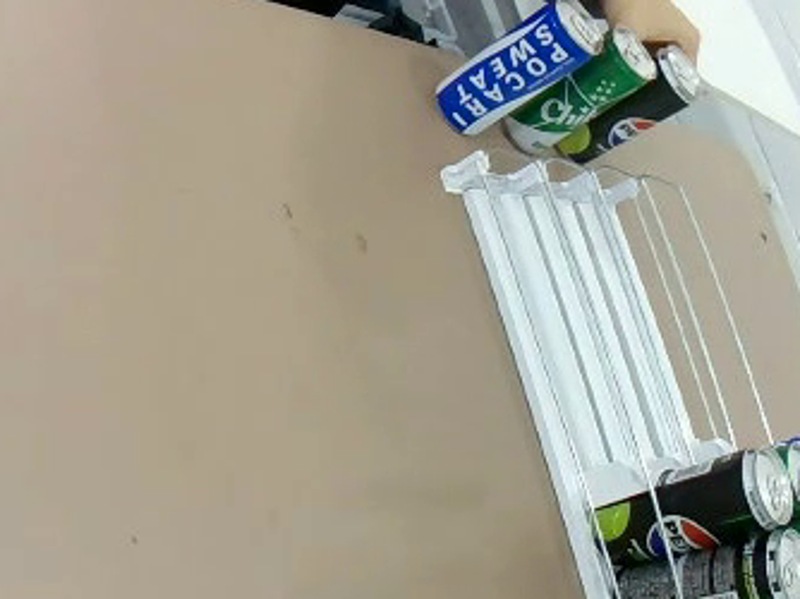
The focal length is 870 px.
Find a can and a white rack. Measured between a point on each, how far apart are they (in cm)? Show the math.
Can: pixel (559, 37), depth ≈ 58.9 cm
White rack: pixel (585, 257), depth ≈ 72.5 cm
Gap in the image plane ≈ 15.1 cm
Depth gap = 72.5 − 58.9 = 13.6 cm
Total distance = √(gap in the image plane² + depth gap²) = √(15.1² + 13.6²) = 20.3 cm
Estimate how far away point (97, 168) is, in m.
0.435
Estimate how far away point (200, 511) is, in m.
0.417
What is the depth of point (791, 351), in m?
1.028
